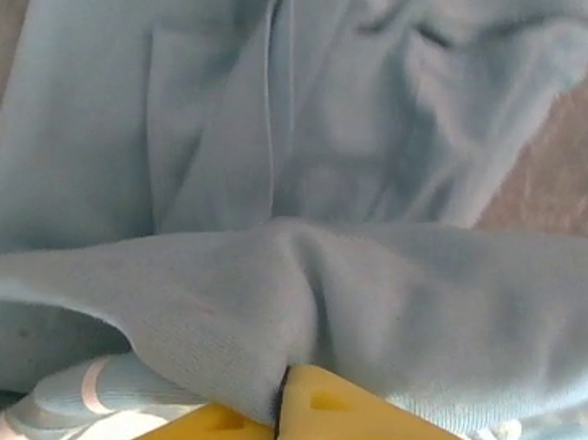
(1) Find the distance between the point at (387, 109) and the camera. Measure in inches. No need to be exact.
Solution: ~9 inches
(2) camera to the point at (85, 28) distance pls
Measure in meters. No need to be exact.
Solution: ~0.18 meters
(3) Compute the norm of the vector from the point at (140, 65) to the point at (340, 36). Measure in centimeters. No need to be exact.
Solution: ~7 centimeters
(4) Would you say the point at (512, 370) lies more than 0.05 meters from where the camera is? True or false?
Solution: true
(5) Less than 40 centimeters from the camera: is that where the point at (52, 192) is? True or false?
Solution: true
